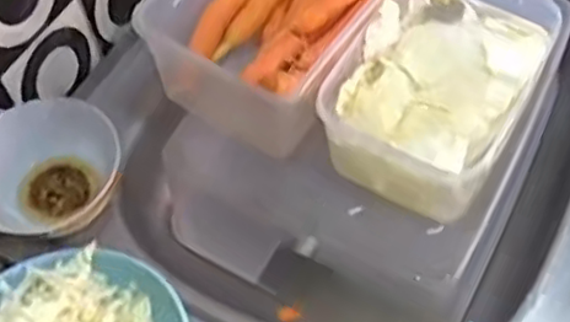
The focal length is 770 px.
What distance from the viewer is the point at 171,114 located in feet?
2.25

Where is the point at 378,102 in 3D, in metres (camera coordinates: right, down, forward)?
(0.072, -0.045, 0.584)

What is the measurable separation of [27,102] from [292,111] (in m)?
0.23

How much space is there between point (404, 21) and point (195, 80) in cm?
17.9

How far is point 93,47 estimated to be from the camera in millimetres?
703

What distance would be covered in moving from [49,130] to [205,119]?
0.13 metres

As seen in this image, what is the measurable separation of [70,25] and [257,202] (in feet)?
0.73

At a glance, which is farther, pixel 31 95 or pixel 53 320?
pixel 31 95

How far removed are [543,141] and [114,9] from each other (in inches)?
15.71

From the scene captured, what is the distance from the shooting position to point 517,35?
61.3 cm

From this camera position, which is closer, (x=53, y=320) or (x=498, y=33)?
(x=53, y=320)

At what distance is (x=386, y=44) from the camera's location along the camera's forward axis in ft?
2.05

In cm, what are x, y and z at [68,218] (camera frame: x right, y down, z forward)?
(-16.2, 4.2, 59.8)

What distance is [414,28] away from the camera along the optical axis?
2.058 feet

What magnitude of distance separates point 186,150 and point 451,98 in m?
0.22

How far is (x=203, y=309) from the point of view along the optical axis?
1.938ft

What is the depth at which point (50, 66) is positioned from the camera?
2.174 feet

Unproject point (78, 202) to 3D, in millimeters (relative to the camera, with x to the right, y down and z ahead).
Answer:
(-164, 32, 635)

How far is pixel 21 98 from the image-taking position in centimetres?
64.5

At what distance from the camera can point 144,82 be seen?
2.310 ft
